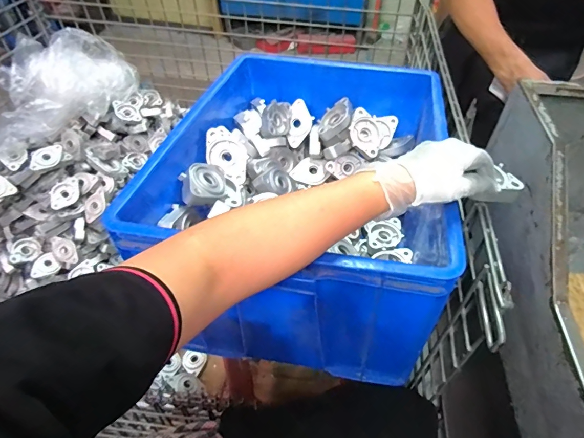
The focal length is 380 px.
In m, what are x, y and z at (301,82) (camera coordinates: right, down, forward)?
(0.023, -0.297, 0.828)

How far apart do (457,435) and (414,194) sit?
32.49 inches

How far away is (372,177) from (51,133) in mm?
1121

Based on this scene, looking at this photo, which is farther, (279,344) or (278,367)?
(278,367)

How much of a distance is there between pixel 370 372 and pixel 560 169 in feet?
1.274

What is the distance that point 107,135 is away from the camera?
4.177 feet

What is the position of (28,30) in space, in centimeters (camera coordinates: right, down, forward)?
(-81.6, -58.7, 126.4)

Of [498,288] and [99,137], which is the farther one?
[99,137]

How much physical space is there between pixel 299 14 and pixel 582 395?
3.856ft

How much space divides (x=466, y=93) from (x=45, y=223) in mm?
1240

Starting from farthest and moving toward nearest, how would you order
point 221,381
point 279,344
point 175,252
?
point 221,381
point 279,344
point 175,252

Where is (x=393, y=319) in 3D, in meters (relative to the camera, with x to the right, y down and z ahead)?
(0.129, 0.128, 0.470)

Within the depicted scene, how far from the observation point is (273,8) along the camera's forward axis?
1167mm

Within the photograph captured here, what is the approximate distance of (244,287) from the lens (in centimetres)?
35.6

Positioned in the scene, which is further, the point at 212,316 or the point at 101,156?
the point at 101,156

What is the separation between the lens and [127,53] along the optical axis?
1.338 meters

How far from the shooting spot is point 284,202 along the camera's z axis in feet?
1.235

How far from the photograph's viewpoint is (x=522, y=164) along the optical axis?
48.9 cm

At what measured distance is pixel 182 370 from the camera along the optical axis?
1.071 meters

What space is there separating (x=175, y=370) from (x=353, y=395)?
0.650m

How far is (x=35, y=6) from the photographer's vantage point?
4.033ft

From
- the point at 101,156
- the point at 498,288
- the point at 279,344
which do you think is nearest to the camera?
the point at 498,288

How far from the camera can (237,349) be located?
0.617 m
